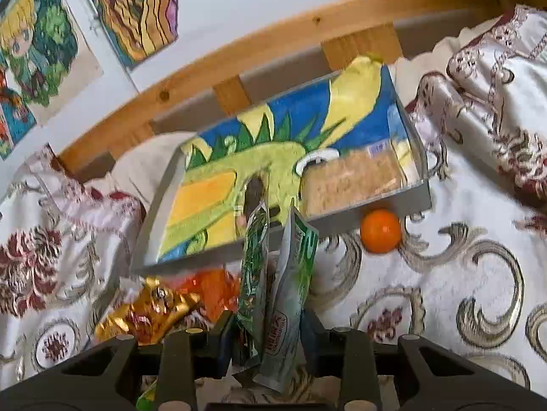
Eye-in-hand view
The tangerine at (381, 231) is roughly 34 millimeters across.
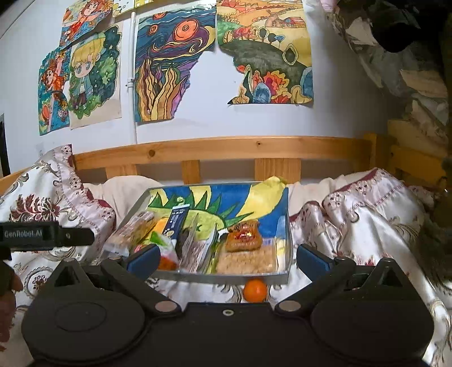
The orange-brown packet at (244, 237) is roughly 59 millimeters across.
